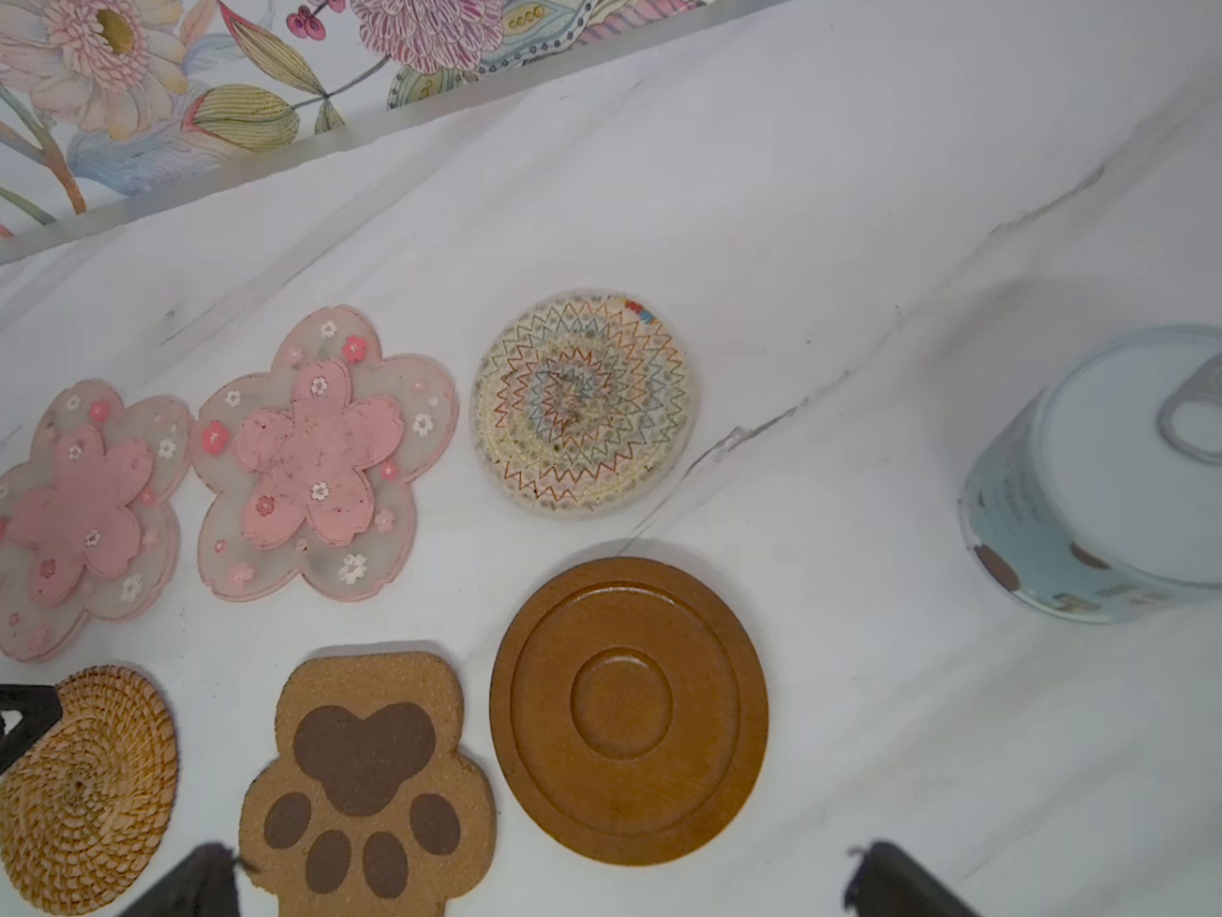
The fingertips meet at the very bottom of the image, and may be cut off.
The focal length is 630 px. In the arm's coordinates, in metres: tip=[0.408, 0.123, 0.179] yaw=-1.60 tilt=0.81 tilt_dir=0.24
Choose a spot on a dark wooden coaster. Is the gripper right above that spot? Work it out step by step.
Dark wooden coaster: pixel (628, 709)
Spot straight below the gripper: (642, 792)
Error right in the picture: about -0.005 m
Error up in the picture: about 0.029 m
Picture right, in the arm's axes = (cos(yaw), sin(yaw)) = (cos(-1.60), sin(-1.60)) = (-0.029, -1.000)
Picture up, in the arm's axes = (-sin(yaw), cos(yaw)) = (1.000, -0.029)
Move = error right * picture right + error up * picture up = -0.005 * (-0.029, -1.000) + 0.029 * (1.000, -0.029) = (0.029, 0.004) m
Target = tip + move = (0.408, 0.123) + (0.029, 0.004) = (0.437, 0.127) m
Distance to move = sqrt(0.029^2 + 0.004^2) = 0.029 m
Lined up (within 0.02 m)? 0.029 >= 0.02, so no
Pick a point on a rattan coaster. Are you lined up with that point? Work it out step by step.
Rattan coaster: pixel (90, 788)
Spot straight below the gripper: (642, 792)
Error right in the picture: about -0.268 m
Error up in the picture: about -0.002 m
Picture right, in the arm's axes = (cos(yaw), sin(yaw)) = (cos(-1.60), sin(-1.60)) = (-0.029, -1.000)
Picture up, in the arm's axes = (-sin(yaw), cos(yaw)) = (1.000, -0.029)
Move = error right * picture right + error up * picture up = -0.268 * (-0.029, -1.000) + (-0.002) * (1.000, -0.029) = (0.006, 0.268) m
Target = tip + move = (0.408, 0.123) + (0.006, 0.268) = (0.414, 0.391) m
Distance to move = sqrt(0.006^2 + 0.268^2) = 0.268 m
Lined up (within 0.02 m)? 0.268 >= 0.02, so no
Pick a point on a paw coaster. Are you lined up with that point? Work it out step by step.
Paw coaster: pixel (365, 826)
Spot straight below the gripper: (642, 792)
Error right in the picture: about -0.117 m
Error up in the picture: about -0.014 m
Picture right, in the arm's axes = (cos(yaw), sin(yaw)) = (cos(-1.60), sin(-1.60)) = (-0.029, -1.000)
Picture up, in the arm's axes = (-sin(yaw), cos(yaw)) = (1.000, -0.029)
Move = error right * picture right + error up * picture up = -0.117 * (-0.029, -1.000) + (-0.014) * (1.000, -0.029) = (-0.011, 0.117) m
Target = tip + move = (0.408, 0.123) + (-0.011, 0.117) = (0.397, 0.240) m
Distance to move = sqrt((-0.011)^2 + 0.117^2) = 0.118 m
Lined up (within 0.02 m)? 0.118 >= 0.02, so no
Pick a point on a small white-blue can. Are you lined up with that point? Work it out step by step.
Small white-blue can: pixel (1171, 483)
Spot straight below the gripper: (642, 792)
Error right in the picture: about 0.157 m
Error up in the picture: about 0.081 m
Picture right, in the arm's axes = (cos(yaw), sin(yaw)) = (cos(-1.60), sin(-1.60)) = (-0.029, -1.000)
Picture up, in the arm's axes = (-sin(yaw), cos(yaw)) = (1.000, -0.029)
Move = error right * picture right + error up * picture up = 0.157 * (-0.029, -1.000) + 0.081 * (1.000, -0.029) = (0.076, -0.159) m
Target = tip + move = (0.408, 0.123) + (0.076, -0.159) = (0.484, -0.036) m
Distance to move = sqrt(0.076^2 + (-0.159)^2) = 0.176 m
Lined up (within 0.02 m)? 0.176 >= 0.02, so no
